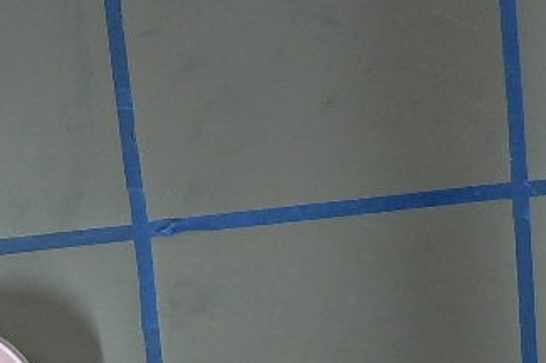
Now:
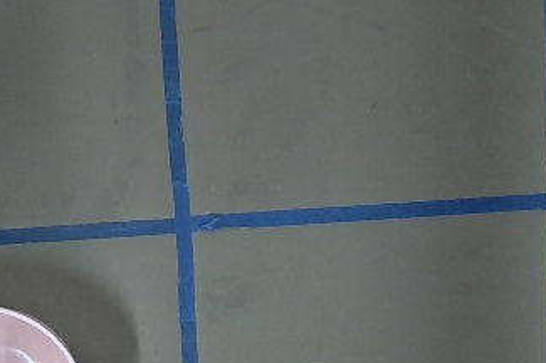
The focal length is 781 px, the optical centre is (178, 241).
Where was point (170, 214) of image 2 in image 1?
[127, 220]
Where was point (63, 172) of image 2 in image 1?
[17, 183]
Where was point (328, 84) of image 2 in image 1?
[280, 82]
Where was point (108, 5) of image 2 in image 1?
[54, 13]
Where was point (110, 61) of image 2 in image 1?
[58, 69]
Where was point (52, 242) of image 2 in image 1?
[10, 254]
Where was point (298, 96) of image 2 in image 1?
[250, 96]
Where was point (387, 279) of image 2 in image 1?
[350, 277]
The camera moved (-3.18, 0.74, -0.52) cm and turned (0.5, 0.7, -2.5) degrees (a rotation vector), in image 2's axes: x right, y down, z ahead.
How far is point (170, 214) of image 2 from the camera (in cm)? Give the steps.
In image 1: (127, 220)
Lens distortion: small
Corrected for the turn = (127, 220) rotated by (-0.5, -0.7, 2.5) degrees = (118, 224)
Disparity in x = 118 - 170 = -52 px
Pixels from centre = 118 - 178 = -60 px
Depth = (focal length · move right - pixels from centre · move ahead) / disparity = (781 · (-3.18) - (-60) · (-0.52)) / (-52) = (-2483.58 - 31.2) / (-52) = -2514.78 / (-52) = 48.4 cm
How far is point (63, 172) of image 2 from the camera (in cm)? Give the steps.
In image 1: (17, 183)
Lens distortion: small
Corrected for the turn = (17, 183) rotated by (-0.5, -0.7, 2.5) degrees = (10, 183)
Disparity in x = 10 - 63 = -53 px
Pixels from centre = 10 - 178 = -168 px
Depth = (focal length · move right - pixels from centre · move ahead) / disparity = (781 · (-3.18) - (-168) · (-0.52)) / (-53) = (-2483.58 - 87.36) / (-53) = -2570.94 / (-53) = 48.5 cm
